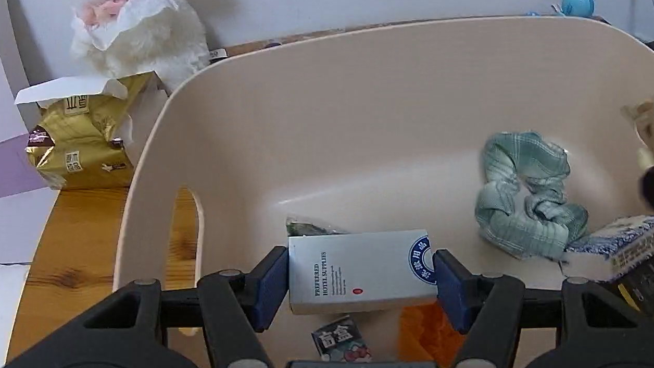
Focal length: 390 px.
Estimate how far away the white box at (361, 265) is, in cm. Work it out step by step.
Real span ≈ 2.9 cm
Opposite edges: (359, 233), (364, 310)
Span in the image = √((364 − 359)² + (310 − 233)²) = 77 px
Depth = focal length × real span / span in the image = 390 × 2.9 / 77 = 14.7 cm
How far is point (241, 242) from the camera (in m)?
0.233
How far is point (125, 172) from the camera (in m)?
0.285
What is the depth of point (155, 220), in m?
0.142
